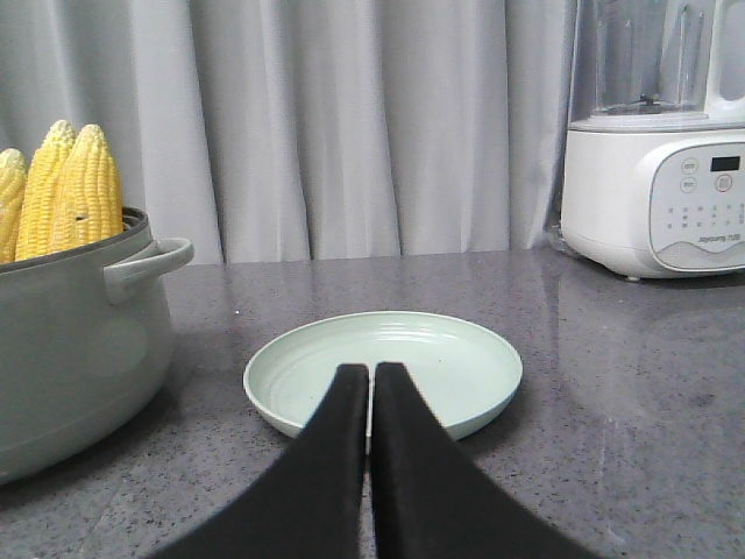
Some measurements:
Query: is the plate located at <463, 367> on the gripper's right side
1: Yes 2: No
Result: 1
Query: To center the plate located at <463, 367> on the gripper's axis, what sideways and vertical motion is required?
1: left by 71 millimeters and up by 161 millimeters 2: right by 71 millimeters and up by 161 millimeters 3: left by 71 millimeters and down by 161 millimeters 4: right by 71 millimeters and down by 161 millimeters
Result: 4
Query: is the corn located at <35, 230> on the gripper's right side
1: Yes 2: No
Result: 2
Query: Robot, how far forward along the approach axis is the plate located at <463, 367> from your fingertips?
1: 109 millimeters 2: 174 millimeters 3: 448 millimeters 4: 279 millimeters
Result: 4
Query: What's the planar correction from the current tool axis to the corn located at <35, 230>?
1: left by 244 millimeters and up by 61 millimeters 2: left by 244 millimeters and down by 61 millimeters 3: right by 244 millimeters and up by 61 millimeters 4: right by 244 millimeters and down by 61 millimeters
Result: 2
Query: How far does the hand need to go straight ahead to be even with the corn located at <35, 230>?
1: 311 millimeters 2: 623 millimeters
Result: 1
